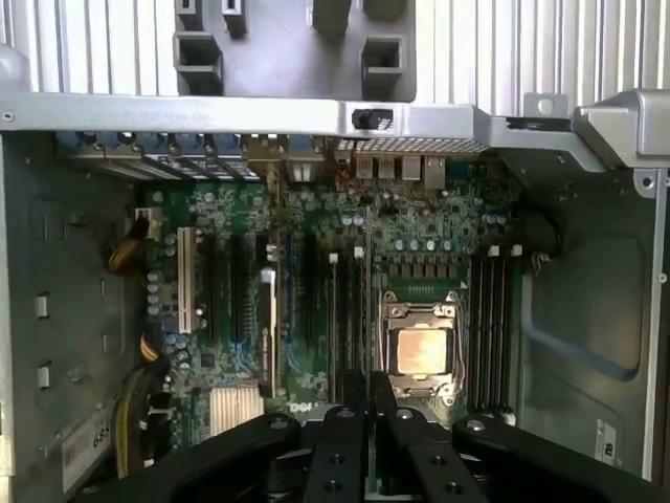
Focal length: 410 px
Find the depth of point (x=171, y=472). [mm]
About 80 mm from the camera.
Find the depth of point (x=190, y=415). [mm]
About 350 mm from the camera.
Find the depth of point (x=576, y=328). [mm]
About 293 mm from the camera.
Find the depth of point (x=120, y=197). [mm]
About 309 mm from the camera.
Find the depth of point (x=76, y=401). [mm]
About 252 mm from the camera.
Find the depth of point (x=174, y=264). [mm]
About 338 mm from the camera.
